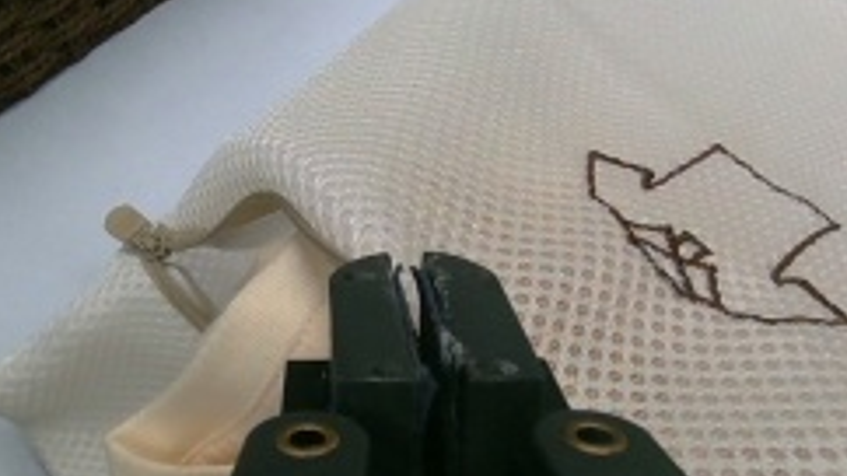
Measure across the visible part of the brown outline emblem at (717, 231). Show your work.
Actual span ≈ 8.9 cm
Endpoints: (591, 152), (844, 310)
Span in pixels = √((844 − 591)² + (310 − 152)²) = 298 px
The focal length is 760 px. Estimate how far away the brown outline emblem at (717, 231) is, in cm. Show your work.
Depth = focal length × actual span ÷ span in pixels = 760 × 8.9 ÷ 298 = 22.7 cm
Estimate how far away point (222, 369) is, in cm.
14.9
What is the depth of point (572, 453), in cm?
7.1
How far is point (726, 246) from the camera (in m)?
0.23
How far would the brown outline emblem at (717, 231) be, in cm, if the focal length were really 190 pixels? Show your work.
Depth = focal length × actual span ÷ span in pixels = 190 × 8.9 ÷ 298 = 5.7 cm
